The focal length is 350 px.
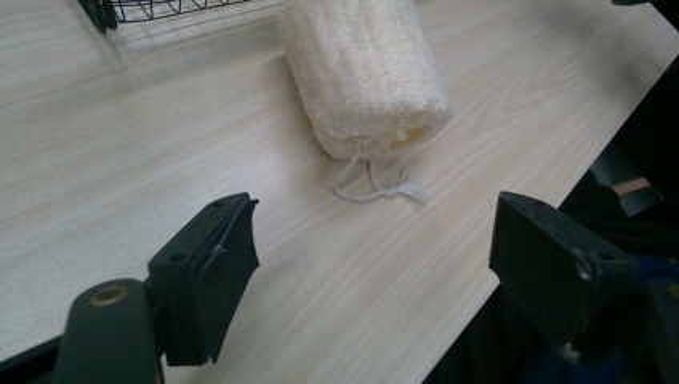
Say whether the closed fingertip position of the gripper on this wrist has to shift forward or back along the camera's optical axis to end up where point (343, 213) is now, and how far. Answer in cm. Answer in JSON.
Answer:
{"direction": "forward", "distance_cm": 5.5}

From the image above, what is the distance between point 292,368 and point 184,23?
174 mm

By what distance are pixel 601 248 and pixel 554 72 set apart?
280 mm

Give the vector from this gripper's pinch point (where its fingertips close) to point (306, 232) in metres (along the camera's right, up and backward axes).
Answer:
(-0.025, -0.011, -0.045)

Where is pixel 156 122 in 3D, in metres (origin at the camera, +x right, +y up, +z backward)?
(-0.081, 0.031, -0.153)

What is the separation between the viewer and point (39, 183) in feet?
0.421

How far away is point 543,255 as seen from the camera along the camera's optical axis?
78 millimetres

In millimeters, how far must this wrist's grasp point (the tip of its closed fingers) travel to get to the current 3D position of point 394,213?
68

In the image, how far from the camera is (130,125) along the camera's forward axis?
0.149 meters

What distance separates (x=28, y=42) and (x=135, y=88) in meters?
0.044

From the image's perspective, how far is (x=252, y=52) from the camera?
186mm

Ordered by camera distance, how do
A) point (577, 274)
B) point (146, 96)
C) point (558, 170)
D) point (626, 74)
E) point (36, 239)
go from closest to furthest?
point (577, 274), point (36, 239), point (146, 96), point (558, 170), point (626, 74)

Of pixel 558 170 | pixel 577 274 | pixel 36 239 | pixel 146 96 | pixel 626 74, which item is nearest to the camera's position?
pixel 577 274

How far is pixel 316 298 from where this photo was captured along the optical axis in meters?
0.148

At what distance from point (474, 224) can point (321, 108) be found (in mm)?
109

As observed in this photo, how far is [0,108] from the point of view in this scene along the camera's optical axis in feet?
0.438

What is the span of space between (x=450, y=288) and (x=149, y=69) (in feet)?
0.588

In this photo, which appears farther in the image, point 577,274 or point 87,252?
point 87,252

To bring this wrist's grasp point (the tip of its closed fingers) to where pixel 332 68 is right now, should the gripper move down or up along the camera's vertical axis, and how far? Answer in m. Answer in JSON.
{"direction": "up", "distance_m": 0.058}

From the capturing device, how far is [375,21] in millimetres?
140

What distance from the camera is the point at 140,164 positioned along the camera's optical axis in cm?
14.4

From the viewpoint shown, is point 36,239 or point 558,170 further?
point 558,170

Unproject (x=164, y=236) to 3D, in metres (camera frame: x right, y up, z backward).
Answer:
(-0.069, -0.017, -0.137)

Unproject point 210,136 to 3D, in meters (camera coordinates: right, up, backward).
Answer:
(-0.059, 0.026, -0.159)

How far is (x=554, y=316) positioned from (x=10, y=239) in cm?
16.7

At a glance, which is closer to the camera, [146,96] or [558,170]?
[146,96]

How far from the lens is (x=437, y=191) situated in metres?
0.195
